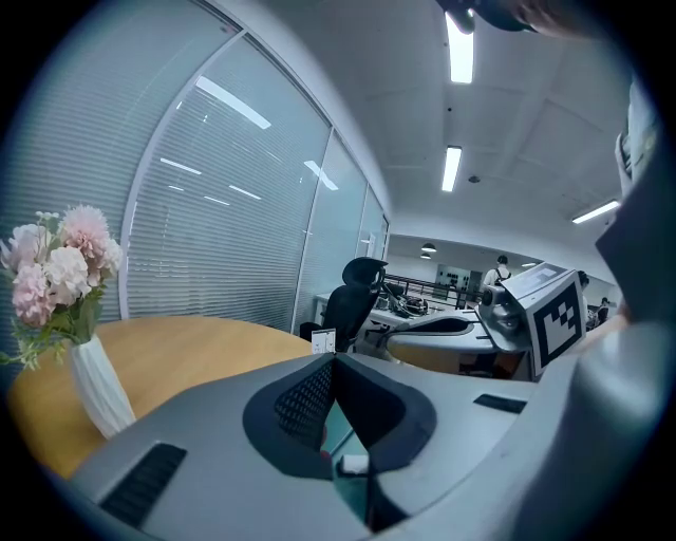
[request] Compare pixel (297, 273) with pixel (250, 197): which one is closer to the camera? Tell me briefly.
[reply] Of pixel (297, 273) and pixel (250, 197), the camera is closer to pixel (250, 197).
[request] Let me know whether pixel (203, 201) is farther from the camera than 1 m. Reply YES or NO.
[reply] NO
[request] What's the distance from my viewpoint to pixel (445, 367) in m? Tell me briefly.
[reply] Pixel (445, 367) appears at a camera distance of 0.117 m.
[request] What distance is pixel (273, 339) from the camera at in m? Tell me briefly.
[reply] Measured from the camera, pixel (273, 339) is 0.611 m away.
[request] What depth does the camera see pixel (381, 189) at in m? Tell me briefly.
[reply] From where the picture was taken, pixel (381, 189) is about 3.004 m away.
